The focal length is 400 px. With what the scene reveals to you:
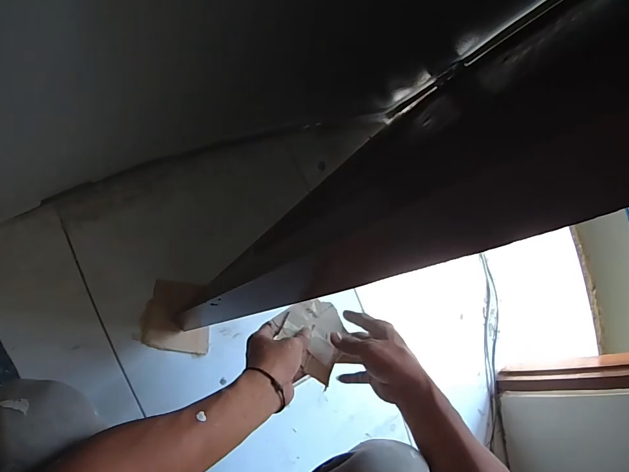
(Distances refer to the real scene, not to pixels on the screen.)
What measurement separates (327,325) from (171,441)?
306 mm

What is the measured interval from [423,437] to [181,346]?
42.5cm

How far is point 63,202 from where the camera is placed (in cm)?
61.0

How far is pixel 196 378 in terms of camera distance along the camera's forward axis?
63.7 centimetres

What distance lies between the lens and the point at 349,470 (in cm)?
36.6

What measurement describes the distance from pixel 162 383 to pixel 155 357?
0.049m

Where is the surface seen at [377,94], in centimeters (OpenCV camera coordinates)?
(19.2, -40.2, 109.0)

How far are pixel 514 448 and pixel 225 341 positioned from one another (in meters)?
0.969

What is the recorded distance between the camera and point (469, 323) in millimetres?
1078

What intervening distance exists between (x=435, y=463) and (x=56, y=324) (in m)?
0.605

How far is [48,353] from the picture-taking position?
522 millimetres

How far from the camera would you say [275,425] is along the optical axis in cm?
69.6

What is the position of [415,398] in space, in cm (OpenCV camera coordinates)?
(12.5, 18.3, 43.1)

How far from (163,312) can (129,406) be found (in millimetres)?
173

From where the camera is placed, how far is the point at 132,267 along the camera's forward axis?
64.0 centimetres

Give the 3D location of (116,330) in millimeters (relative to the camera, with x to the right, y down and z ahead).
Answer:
(-327, 155, 595)

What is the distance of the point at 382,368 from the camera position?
0.459 metres

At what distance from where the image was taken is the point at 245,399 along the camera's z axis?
376 millimetres
